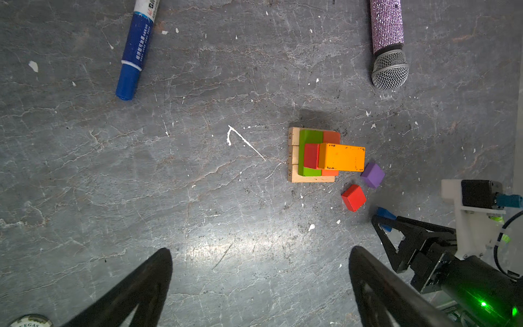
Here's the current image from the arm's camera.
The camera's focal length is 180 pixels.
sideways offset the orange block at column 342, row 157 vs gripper right 9.9 cm
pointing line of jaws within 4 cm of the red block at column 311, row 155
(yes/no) no
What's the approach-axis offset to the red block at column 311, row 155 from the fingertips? 14.5 cm
